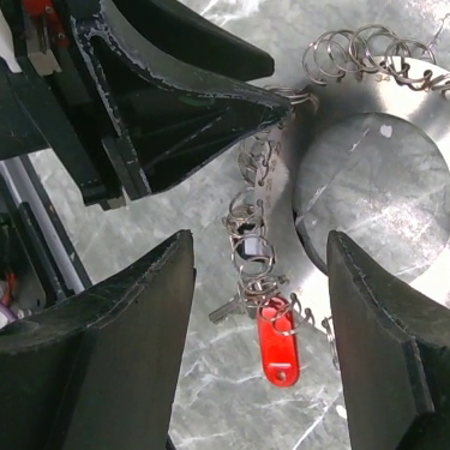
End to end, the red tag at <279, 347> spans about 0.048 m.
